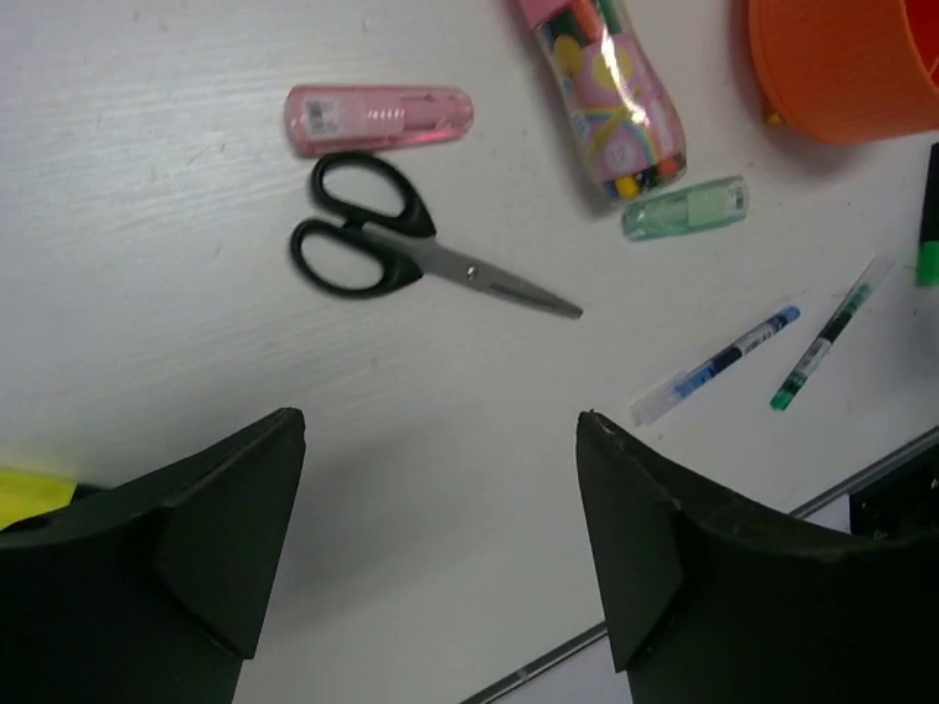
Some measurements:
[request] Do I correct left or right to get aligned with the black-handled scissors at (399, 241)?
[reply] Left.
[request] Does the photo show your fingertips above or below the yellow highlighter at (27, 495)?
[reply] Above.
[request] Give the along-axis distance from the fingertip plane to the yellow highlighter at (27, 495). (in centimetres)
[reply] 1.3 centimetres.
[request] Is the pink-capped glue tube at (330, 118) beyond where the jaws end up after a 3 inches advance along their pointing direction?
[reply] Yes.
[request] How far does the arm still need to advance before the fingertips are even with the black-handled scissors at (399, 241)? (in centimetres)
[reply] 12.9 centimetres.
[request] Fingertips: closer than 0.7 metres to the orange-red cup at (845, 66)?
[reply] Yes.
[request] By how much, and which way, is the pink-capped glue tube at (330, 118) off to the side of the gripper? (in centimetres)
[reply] Left by 4.9 centimetres.
